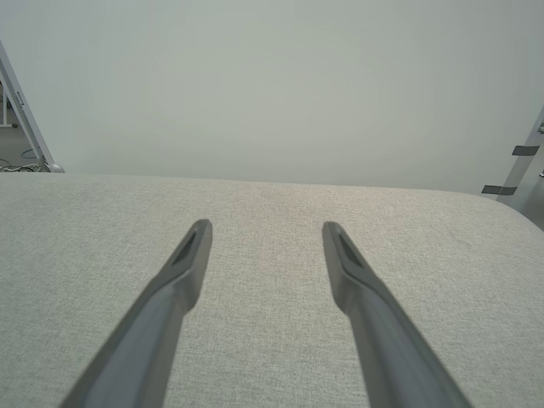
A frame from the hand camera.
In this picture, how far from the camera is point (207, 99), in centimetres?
61.1
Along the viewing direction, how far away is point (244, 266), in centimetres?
29.7
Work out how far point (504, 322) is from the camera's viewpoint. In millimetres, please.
255
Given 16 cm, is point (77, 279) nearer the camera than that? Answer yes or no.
No.
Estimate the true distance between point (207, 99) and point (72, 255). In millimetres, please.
434
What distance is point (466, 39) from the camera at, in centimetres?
48.1
